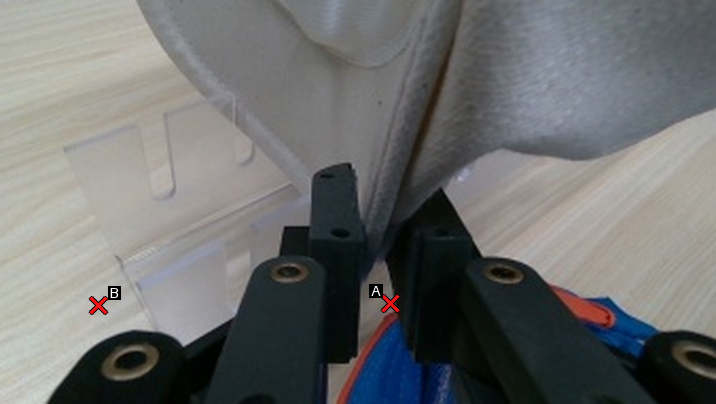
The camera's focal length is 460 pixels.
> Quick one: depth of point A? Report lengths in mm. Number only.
201
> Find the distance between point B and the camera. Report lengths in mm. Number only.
185
